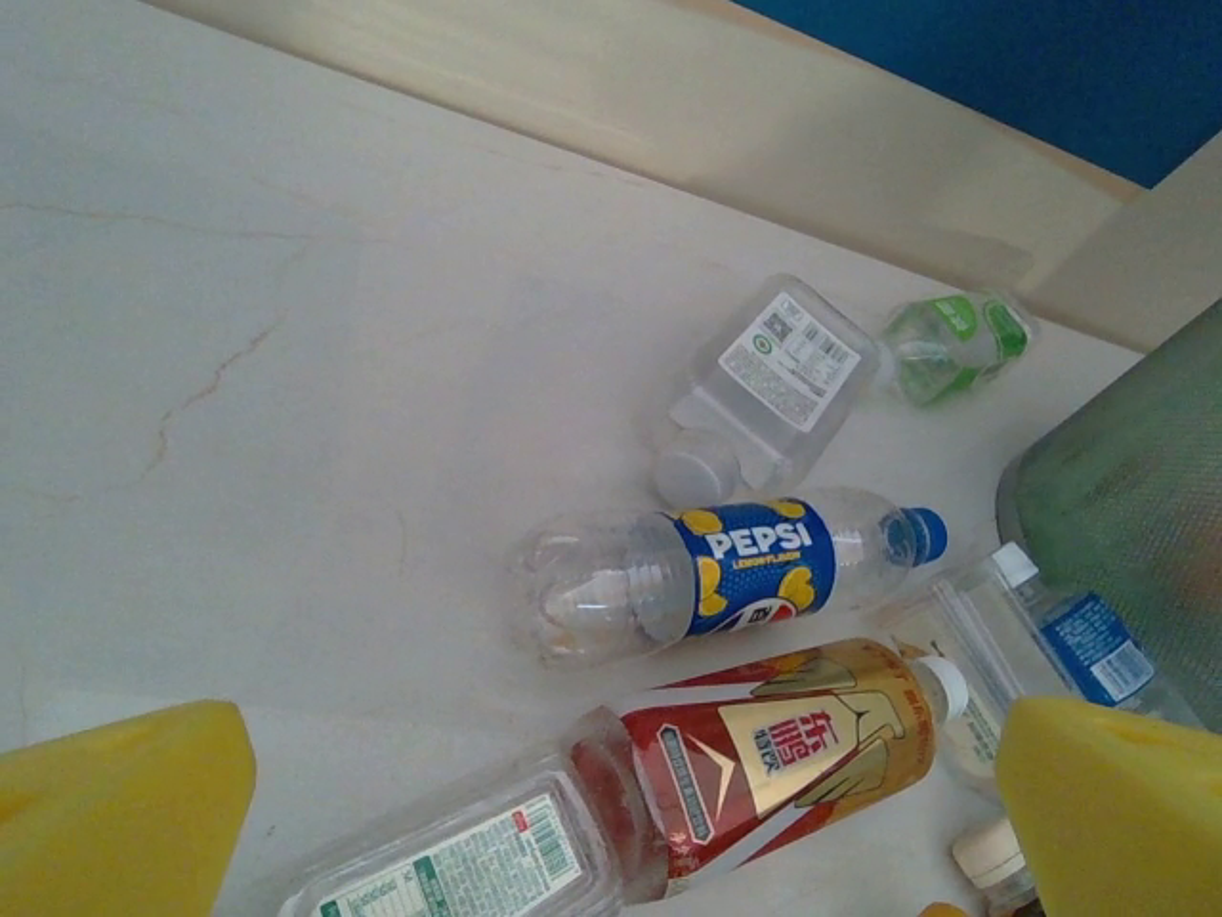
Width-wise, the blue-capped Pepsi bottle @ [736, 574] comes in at 2.1 inches.
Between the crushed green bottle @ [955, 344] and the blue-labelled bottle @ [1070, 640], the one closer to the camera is the blue-labelled bottle.
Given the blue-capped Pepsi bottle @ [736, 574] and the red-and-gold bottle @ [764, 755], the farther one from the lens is the blue-capped Pepsi bottle.
